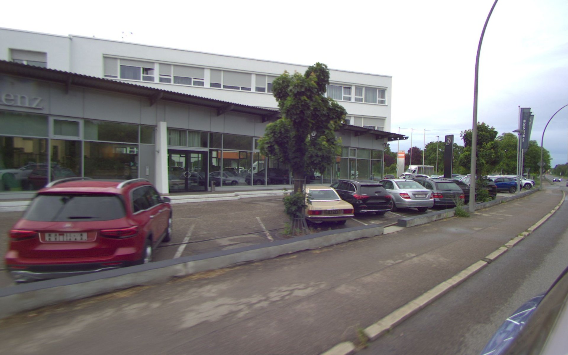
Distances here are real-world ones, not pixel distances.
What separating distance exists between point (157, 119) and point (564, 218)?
18.2 meters

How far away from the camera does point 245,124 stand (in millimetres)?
18957

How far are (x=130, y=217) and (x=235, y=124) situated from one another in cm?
1430

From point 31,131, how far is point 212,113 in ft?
27.6

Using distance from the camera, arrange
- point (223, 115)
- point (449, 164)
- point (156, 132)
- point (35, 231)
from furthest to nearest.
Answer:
point (449, 164), point (223, 115), point (156, 132), point (35, 231)

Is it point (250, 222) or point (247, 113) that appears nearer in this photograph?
point (250, 222)

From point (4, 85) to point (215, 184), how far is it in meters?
10.2

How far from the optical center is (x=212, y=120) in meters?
17.4

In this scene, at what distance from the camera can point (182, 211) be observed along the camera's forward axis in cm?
1234

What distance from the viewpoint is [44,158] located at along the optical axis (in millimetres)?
12604

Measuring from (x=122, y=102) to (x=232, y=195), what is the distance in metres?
7.15

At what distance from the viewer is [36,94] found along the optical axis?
12249 mm

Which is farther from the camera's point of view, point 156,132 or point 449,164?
point 449,164

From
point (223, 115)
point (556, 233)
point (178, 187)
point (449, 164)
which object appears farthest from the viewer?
point (449, 164)

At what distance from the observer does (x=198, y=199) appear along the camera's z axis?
50.0 feet

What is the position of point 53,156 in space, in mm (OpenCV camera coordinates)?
(-9877, -752, 12790)

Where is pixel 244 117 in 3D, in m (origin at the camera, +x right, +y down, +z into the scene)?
(-2.31, -3.48, 18.85)

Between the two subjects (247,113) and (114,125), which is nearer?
(114,125)

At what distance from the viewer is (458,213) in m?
10.5

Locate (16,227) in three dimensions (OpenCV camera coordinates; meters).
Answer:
(-3.64, 0.70, 4.04)

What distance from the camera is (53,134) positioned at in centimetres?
1279

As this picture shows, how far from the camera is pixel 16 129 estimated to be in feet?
40.2

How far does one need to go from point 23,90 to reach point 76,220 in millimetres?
11579
